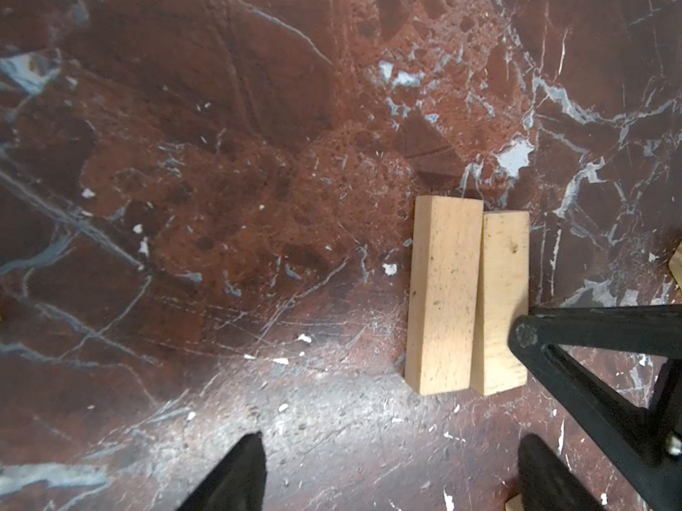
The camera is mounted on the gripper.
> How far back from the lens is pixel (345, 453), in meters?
0.154 m
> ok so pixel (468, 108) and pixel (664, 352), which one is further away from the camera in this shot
pixel (468, 108)
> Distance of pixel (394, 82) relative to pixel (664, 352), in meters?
0.132 m
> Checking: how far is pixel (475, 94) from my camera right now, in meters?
0.151 m
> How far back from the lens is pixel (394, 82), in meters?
0.142 m
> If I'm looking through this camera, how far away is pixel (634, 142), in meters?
0.180 m
